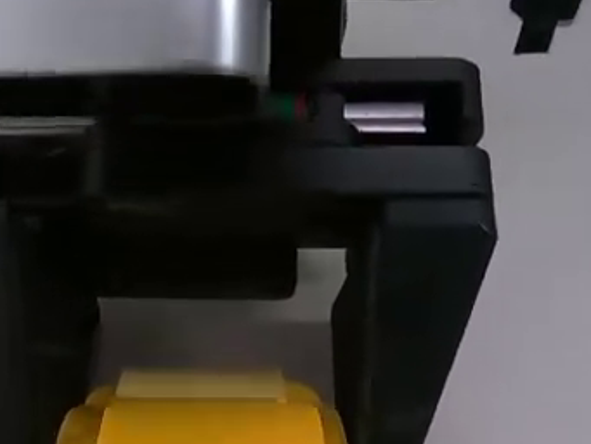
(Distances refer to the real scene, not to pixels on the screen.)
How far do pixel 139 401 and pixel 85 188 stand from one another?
0.037m

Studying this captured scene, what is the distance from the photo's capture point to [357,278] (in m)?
0.123

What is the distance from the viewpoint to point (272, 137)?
0.371 ft

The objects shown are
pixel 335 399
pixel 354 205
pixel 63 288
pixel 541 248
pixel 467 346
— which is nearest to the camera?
pixel 354 205

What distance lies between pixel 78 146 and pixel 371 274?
5.4 centimetres

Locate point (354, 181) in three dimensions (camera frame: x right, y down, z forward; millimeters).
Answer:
(9, -6, 110)

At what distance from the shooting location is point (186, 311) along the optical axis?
0.598 feet

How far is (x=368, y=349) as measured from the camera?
0.111 m

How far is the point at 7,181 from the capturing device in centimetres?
11.3

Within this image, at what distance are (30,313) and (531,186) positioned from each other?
17.2cm

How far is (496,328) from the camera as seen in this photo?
0.620 feet

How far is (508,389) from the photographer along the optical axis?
176 mm

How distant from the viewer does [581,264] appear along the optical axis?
0.687ft

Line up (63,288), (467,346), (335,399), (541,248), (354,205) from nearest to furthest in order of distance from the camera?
1. (354,205)
2. (63,288)
3. (335,399)
4. (467,346)
5. (541,248)

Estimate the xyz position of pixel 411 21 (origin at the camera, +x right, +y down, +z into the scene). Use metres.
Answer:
(0.046, -0.081, 0.295)

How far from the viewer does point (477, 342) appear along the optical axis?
7.28 inches

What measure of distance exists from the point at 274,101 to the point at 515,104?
0.553ft

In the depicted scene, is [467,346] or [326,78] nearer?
[326,78]

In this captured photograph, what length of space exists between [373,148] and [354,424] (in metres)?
0.047

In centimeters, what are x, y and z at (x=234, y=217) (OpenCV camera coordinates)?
(-1.0, -0.1, 11.3)

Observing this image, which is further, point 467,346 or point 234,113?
point 467,346

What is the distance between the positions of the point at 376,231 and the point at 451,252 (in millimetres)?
12

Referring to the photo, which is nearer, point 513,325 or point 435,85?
point 435,85
